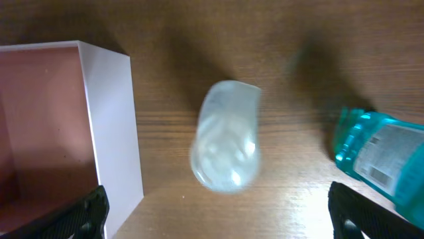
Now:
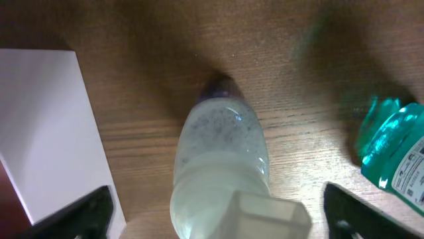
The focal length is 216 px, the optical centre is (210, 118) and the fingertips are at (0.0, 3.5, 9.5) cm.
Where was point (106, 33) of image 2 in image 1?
[153, 46]
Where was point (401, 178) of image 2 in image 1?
[360, 163]
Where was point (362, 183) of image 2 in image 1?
[338, 176]
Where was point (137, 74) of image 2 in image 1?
[171, 76]
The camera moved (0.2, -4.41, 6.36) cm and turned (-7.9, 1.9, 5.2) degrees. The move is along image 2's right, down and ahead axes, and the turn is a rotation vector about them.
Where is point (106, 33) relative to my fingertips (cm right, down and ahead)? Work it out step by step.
In image 1: (153, 46)
Lens distortion: small
With the camera's turn undone = (153, 46) rotated by (7.9, -1.9, -5.2) degrees = (134, 17)
Shift in x = 134 - 106 = 28 px
Pixels from centre = 134 - 210 = -76 px
Depth = (focal length * move right - pixels from centre * move ahead) / shift = (216 * 0.2 - (-76) * 6.36) / 28 = (43.2 - (-483.36)) / 28 = 526.56 / 28 = 18.8 cm
Right of the camera = (x - centre x) * depth / focal length = (106 - 210) * 18.8 / 216 = -9.1 cm
Down from the camera = (y - centre y) * depth / focal length = (33 - 118) * 18.8 / 216 = -7.4 cm
From the fingertips = (right, down, depth) - fingertips = (-9.1, -7.4, 18.8) - (0.0, 3.5, 9.5) = (-9.1, -10.9, 9.3) cm
Between the fingers? no
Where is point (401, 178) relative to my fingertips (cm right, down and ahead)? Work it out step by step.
In image 1: (360, 163)
Lens distortion: small
With the camera's turn undone = (360, 163) rotated by (7.9, -1.9, -5.2) degrees = (350, 119)
Shift in y = 119 - 178 = -59 px
Pixels from centre = 119 - 118 = 1 px
Depth = (focal length * move down - pixels from centre * move ahead) / shift = (216 * (-4.41) - 1 * 6.36) / (-59) = (-952.56 - 6.36) / (-59) = -958.92 / (-59) = 16.3 cm
Right of the camera ~ 14.6 cm
Down from the camera ~ 4.5 cm
From the fingertips = (right, down, depth) - fingertips = (14.6, 4.5, 16.3) - (0.0, 3.5, 9.5) = (14.6, 1.0, 6.8) cm
Between the fingers? no
